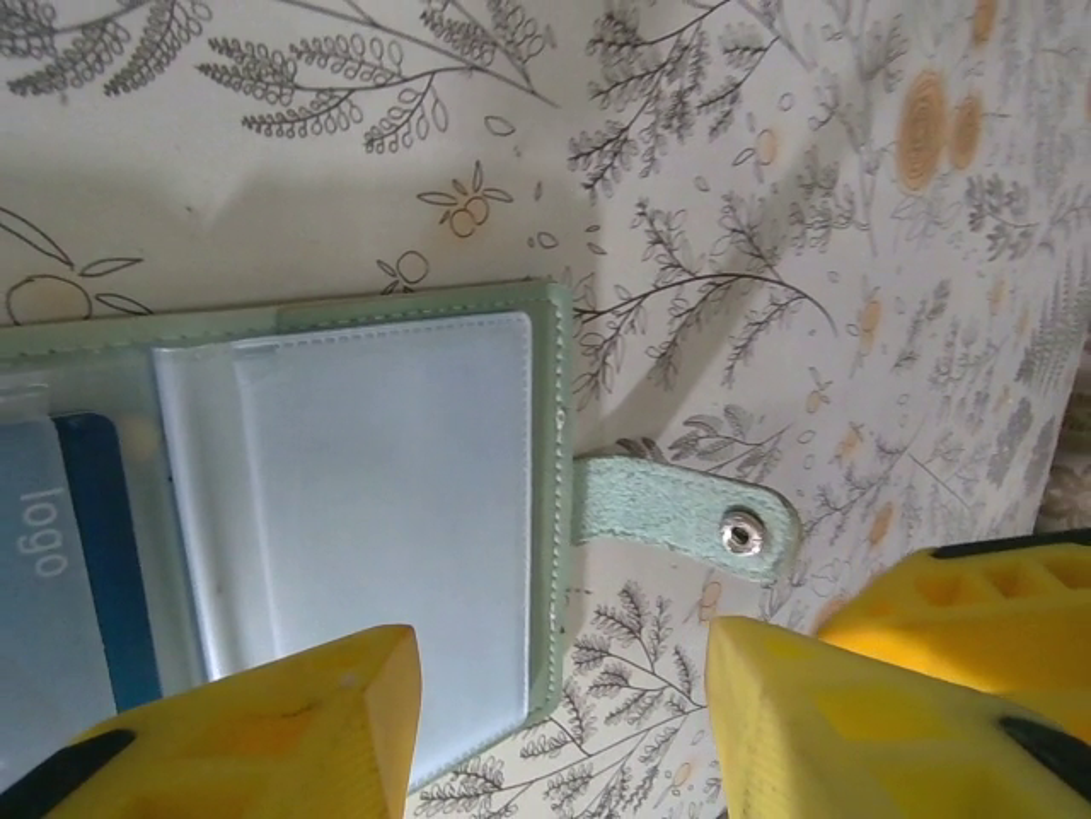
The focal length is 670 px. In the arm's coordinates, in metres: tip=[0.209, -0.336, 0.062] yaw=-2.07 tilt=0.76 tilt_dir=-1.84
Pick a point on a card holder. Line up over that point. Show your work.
Card holder: pixel (375, 495)
Going straight down, the gripper lands at: (417, 555)
Error right in the image ≈ -0.007 m
Error up in the image ≈ 0.015 m
Image right, in the arm's axes = (cos(yaw), sin(yaw)) = (cos(-2.07), sin(-2.07)) = (-0.479, -0.878)
Image up, in the arm's axes = (-sin(yaw), cos(yaw)) = (0.878, -0.479)
Move = error right × image right + error up × image up = -0.007 × (-0.479, -0.878) + 0.015 × (0.878, -0.479) = (0.017, -0.001) m
New position = tip + move = (0.209, -0.336) + (0.017, -0.001) = (0.226, -0.337) m
Distance to move = √(0.017² + (-0.001)²) = 0.017 m
Lined up before moving (within 0.02 m)? 0.017 < 0.02, so yes
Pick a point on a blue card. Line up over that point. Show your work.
Blue card: pixel (99, 563)
Going straight down, the gripper lands at: (417, 555)
Error right in the image ≈ -0.047 m
Error up in the image ≈ 0.017 m
Image right, in the arm's axes = (cos(yaw), sin(yaw)) = (cos(-2.07), sin(-2.07)) = (-0.479, -0.878)
Image up, in the arm's axes = (-sin(yaw), cos(yaw)) = (0.878, -0.479)
Move = error right × image right + error up × image up = -0.047 × (-0.479, -0.878) + 0.017 × (0.878, -0.479) = (0.037, 0.033) m
New position = tip + move = (0.209, -0.336) + (0.037, 0.033) = (0.246, -0.303) m
Distance to move = √(0.037² + 0.033²) = 0.050 m
Lined up before moving (within 0.02 m)? 0.050 ≥ 0.02, so no
